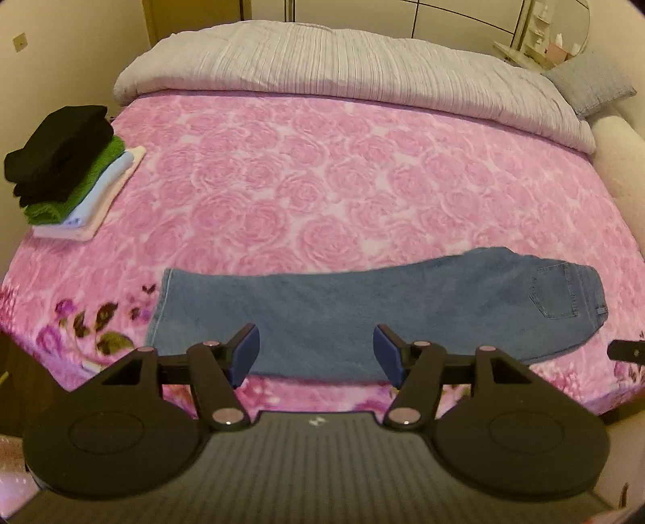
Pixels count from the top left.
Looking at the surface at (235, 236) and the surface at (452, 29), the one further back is the surface at (452, 29).
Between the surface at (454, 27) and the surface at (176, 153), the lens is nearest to the surface at (176, 153).
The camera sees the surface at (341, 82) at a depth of 83.7 cm.
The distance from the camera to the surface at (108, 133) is 54.5 cm.
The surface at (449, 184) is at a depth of 69.3 cm.
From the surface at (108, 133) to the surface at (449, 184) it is 85.1 cm.
